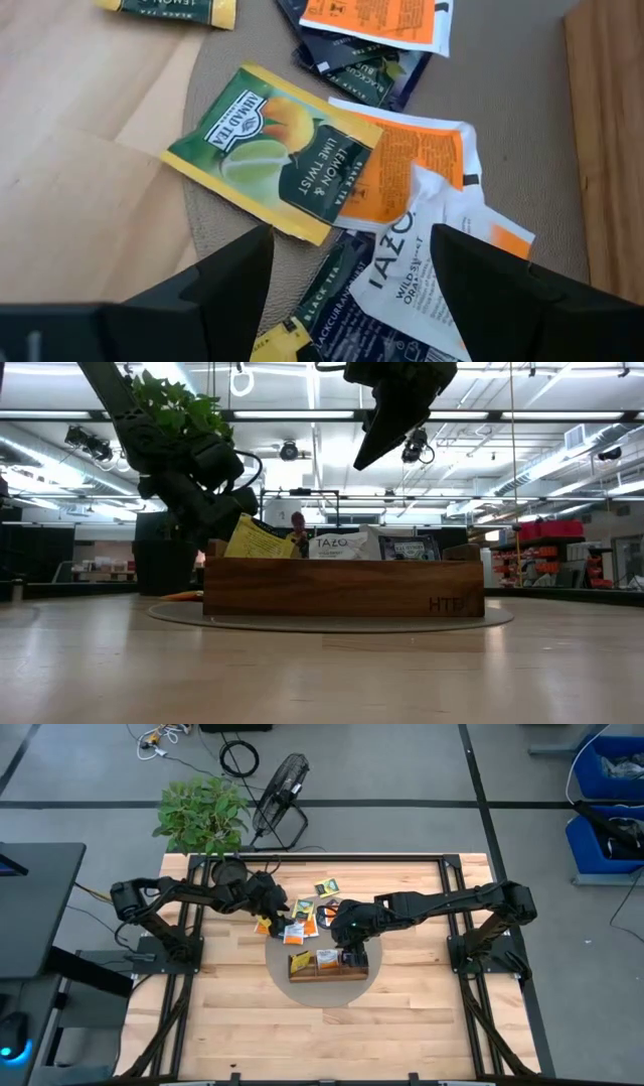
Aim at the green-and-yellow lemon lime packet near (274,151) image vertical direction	up
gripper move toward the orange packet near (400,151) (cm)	2.7 to the right; 1.5 up; 6.3 forward
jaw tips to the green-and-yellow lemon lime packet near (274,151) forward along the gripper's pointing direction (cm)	4.4
